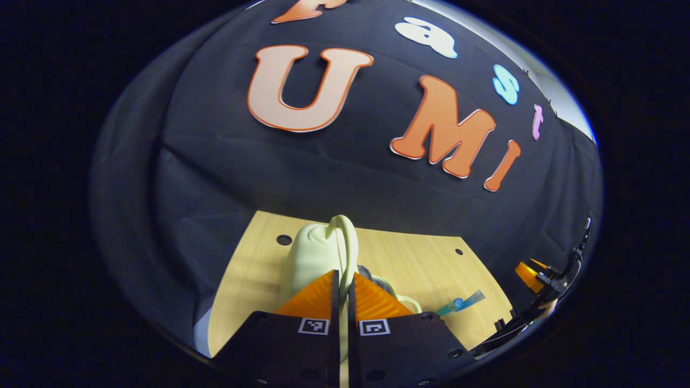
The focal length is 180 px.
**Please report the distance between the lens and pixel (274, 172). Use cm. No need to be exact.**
Approximately 45 cm.

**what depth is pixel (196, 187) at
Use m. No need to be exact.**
I'd say 0.44 m.

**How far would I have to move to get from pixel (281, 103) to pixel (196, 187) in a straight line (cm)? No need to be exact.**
I get 44 cm.

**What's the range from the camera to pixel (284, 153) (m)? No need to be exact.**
Depth: 0.41 m.

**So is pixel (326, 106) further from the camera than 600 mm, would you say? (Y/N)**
N

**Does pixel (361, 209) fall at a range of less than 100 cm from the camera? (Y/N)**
Y

